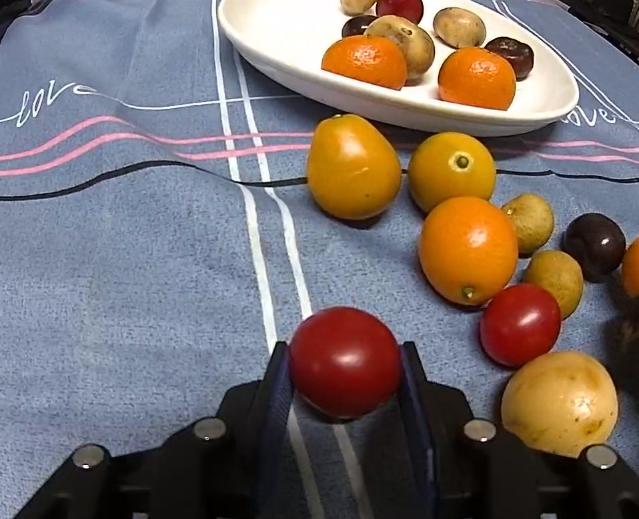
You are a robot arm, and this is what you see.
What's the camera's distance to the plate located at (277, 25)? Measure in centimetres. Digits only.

26.5

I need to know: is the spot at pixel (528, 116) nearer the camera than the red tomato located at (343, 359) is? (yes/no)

No

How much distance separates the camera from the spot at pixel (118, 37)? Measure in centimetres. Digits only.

25.2

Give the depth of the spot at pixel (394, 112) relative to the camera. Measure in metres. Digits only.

0.176

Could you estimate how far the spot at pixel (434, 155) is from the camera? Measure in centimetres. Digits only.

15.2

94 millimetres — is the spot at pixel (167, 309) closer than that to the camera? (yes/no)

No

